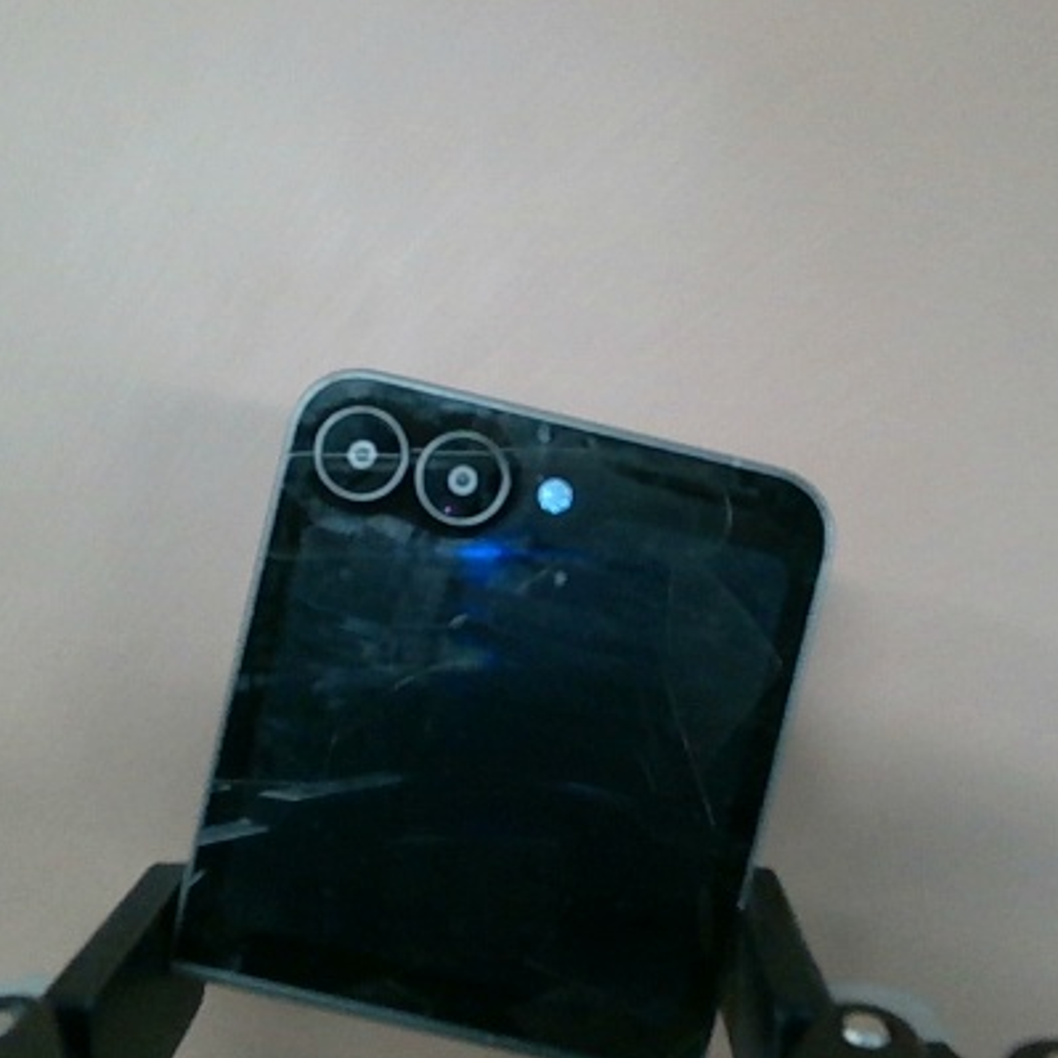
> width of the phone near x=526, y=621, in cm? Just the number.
7.4
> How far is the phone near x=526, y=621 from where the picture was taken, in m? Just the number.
0.138
